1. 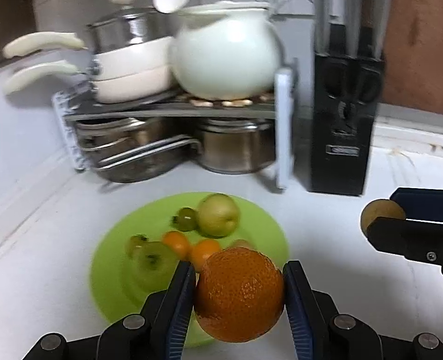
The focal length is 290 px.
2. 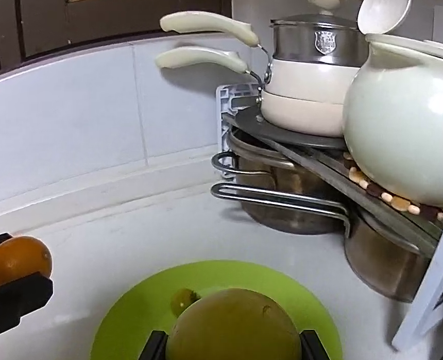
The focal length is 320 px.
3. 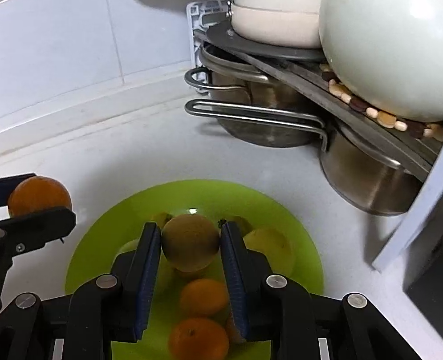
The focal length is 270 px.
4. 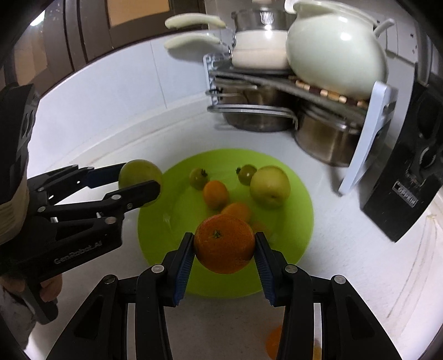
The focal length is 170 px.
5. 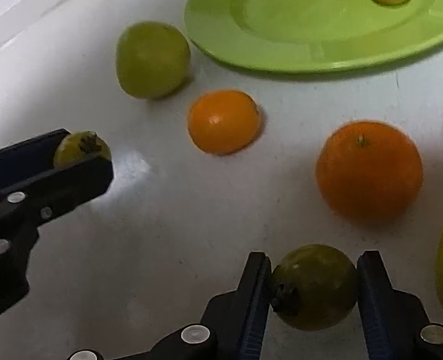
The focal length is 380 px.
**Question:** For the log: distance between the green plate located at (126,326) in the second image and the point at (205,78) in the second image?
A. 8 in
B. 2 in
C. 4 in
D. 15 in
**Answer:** D

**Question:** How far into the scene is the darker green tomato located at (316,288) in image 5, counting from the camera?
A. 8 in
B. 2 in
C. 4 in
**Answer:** C

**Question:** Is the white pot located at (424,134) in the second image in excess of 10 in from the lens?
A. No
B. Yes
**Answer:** A

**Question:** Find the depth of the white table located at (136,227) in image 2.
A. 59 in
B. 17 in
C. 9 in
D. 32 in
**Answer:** B

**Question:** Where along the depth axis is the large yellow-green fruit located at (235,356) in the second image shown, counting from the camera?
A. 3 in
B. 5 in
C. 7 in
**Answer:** A

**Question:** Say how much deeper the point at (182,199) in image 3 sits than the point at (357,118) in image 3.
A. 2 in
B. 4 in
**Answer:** B

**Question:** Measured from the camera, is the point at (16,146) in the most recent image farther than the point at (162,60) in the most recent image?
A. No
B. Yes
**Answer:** A

